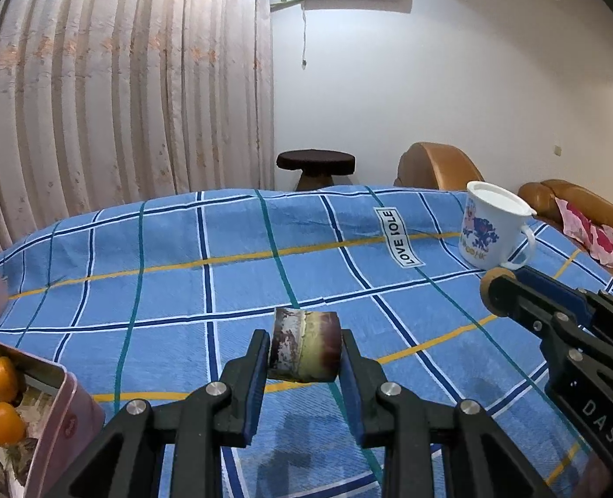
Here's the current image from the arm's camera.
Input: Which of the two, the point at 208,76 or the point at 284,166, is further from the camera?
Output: the point at 284,166
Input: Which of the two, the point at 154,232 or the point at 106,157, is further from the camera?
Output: the point at 106,157
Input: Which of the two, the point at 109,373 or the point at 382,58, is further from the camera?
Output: the point at 382,58
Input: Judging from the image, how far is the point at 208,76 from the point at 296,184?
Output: about 1.34 m
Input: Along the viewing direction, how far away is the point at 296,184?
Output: about 2.50 m
